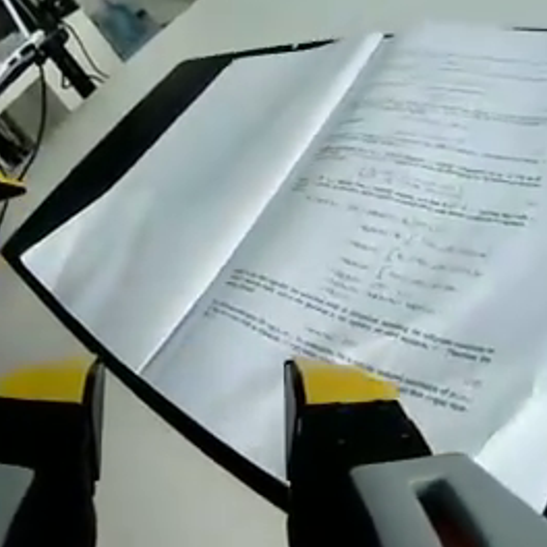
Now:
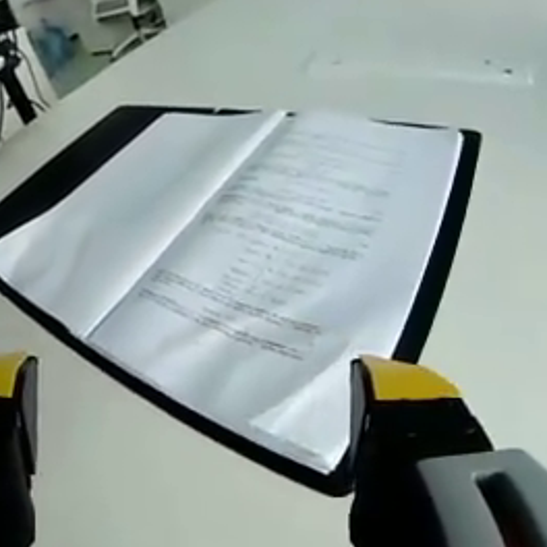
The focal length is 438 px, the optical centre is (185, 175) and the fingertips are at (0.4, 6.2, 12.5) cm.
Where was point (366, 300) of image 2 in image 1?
out of view
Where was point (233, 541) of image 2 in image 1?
out of view
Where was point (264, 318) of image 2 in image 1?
[399, 338]
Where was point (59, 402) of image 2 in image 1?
[117, 447]
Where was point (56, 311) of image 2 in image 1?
[106, 333]
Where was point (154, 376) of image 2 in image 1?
[233, 431]
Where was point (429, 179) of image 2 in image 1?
out of view
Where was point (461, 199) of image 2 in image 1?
out of view
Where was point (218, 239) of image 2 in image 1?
[320, 214]
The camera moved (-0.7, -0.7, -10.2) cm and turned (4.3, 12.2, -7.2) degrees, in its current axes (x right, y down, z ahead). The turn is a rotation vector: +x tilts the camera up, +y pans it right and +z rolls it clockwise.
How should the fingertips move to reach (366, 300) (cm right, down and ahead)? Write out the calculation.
Same point in image 1: out of view, so can't triangulate
Depth by eye ≈ 23.6 cm
Right of the camera ≈ 10.7 cm
Down from the camera ≈ 7.4 cm
From the fingertips = (right, down, depth) − fingertips = (10.7, 7.4, 23.6) − (0.4, 6.2, 12.5) = (10.3, 1.2, 11.1) cm
Would closing now pinch that exact spot? no
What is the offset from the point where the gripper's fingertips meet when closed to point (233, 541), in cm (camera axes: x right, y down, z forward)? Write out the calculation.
Same point in image 1: out of view, so can't triangulate
Depth by eye ≈ 15.3 cm
Right of the camera ≈ 2.3 cm
Down from the camera ≈ 17.4 cm
From the fingertips = (right, down, depth) − fingertips = (2.3, 17.4, 15.3) − (0.4, 6.2, 12.5) = (1.9, 11.2, 2.8) cm
Would closing now pinch that exact spot? no
